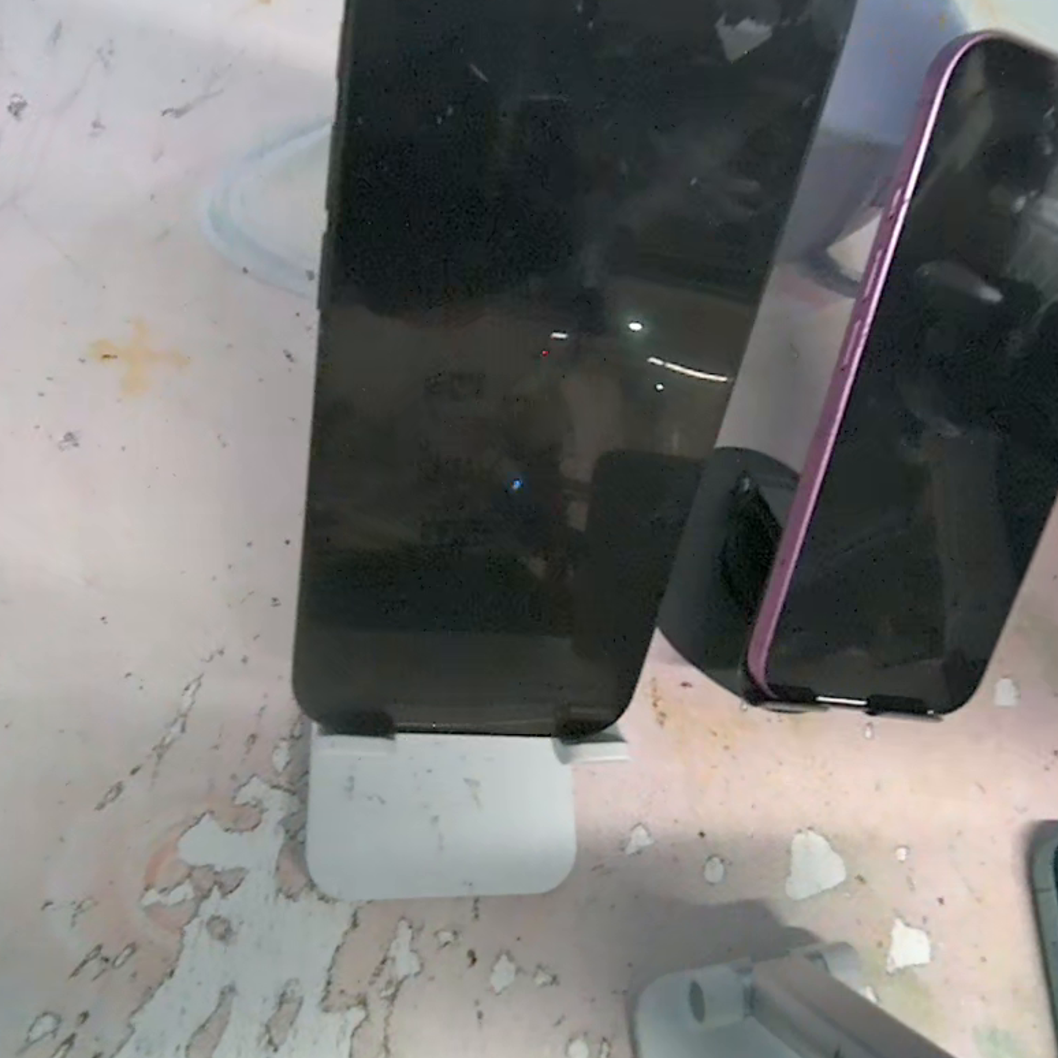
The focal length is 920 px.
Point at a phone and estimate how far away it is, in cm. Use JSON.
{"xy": [1047, 164], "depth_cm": 20.1}
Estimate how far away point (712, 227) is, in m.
0.149
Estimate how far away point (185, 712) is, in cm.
22.5
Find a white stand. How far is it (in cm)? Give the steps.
Location: (436, 814)
Edge pixels: (307, 813), (574, 817)
Apparent size = sqrt((574 - 307)^2 + (817 - 813)^2) = 267 px
True size ≈ 6.6 cm
Depth = focal length * true size / apparent size = 920 * 6.6 / 267 = 22.7 cm
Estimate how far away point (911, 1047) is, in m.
0.187
